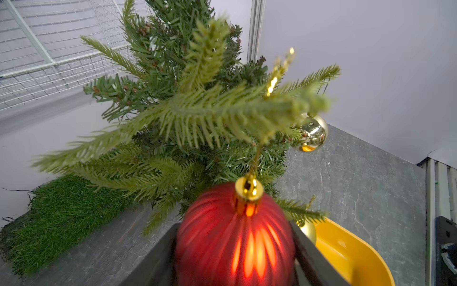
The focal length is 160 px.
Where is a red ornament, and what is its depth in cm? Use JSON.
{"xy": [235, 237], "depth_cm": 6.2}
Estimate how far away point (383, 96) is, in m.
0.52
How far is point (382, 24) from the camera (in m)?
0.45
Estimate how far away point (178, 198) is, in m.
0.19
